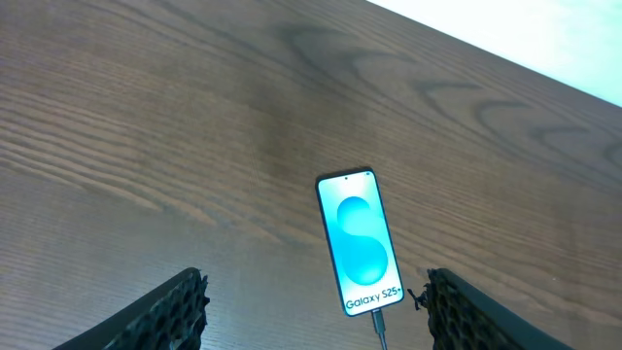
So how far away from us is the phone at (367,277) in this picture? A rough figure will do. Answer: Approximately 0.36 meters.
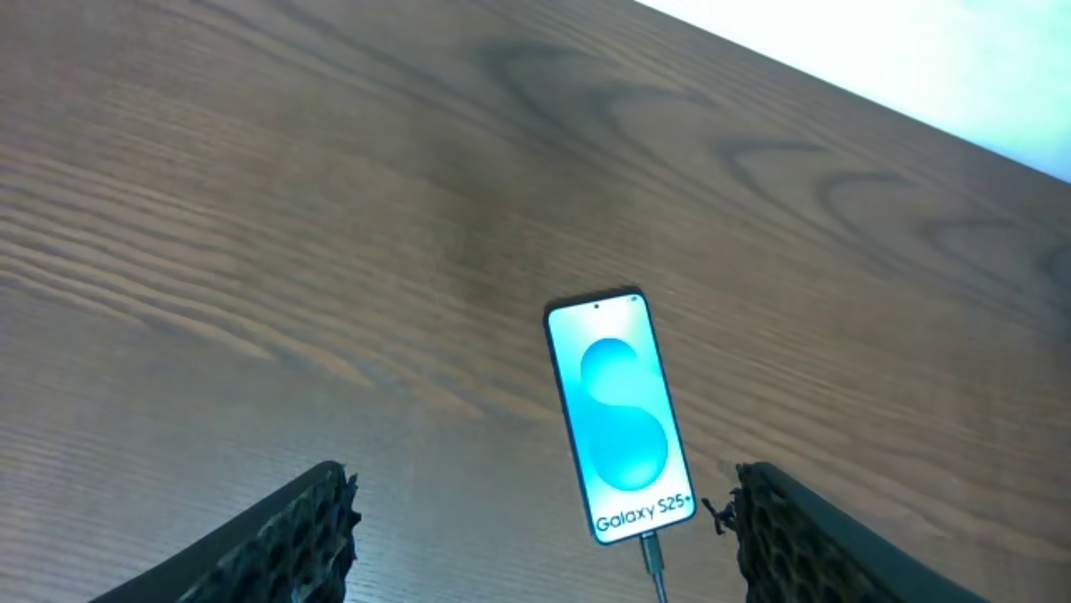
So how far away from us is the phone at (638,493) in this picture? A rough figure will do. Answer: Approximately 0.36 meters.
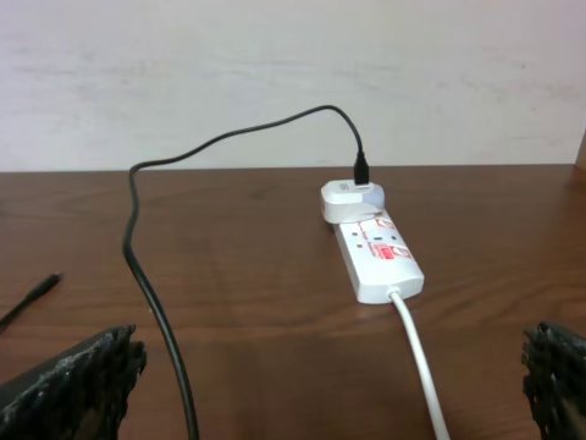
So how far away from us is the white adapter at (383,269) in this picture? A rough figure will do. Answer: Approximately 0.35 meters.
